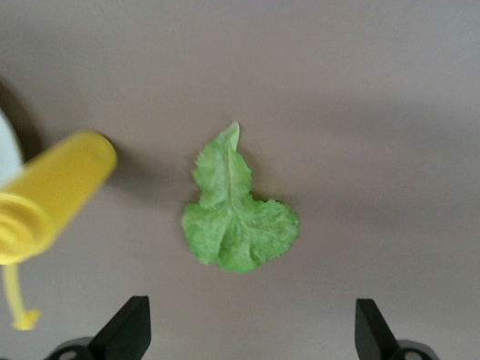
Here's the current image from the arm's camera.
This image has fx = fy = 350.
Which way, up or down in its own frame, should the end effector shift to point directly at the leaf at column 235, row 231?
For pointing at the leaf at column 235, row 231, the required vertical shift in gripper coordinates is down.
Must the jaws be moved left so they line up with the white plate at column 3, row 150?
yes
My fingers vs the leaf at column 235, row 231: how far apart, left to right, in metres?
Estimate: 0.034 metres to the left.
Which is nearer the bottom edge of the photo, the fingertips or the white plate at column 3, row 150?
The fingertips are nearer the bottom of the photo than the white plate at column 3, row 150.
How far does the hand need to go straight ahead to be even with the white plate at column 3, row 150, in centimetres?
Estimated 17.7 centimetres.
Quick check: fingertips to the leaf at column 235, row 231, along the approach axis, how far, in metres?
Something like 0.213 metres.
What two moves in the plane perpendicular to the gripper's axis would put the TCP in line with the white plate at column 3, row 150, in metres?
Shift 0.249 metres to the left and 0.067 metres up.
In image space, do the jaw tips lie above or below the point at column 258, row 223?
In the picture, the jaw tips are below the point at column 258, row 223.
